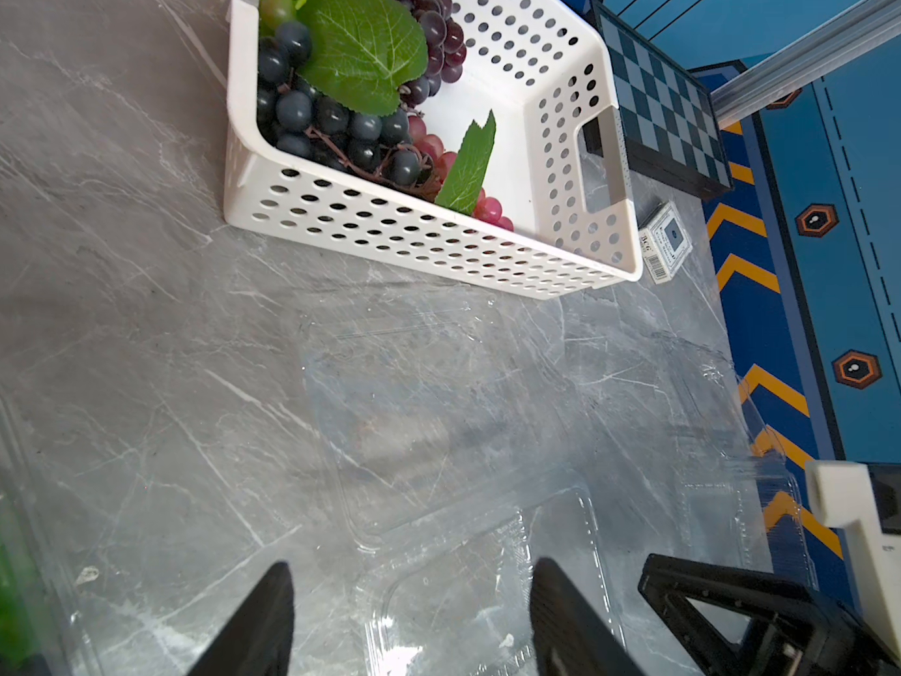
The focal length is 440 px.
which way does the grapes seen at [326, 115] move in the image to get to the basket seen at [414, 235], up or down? down
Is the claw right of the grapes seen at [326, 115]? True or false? True
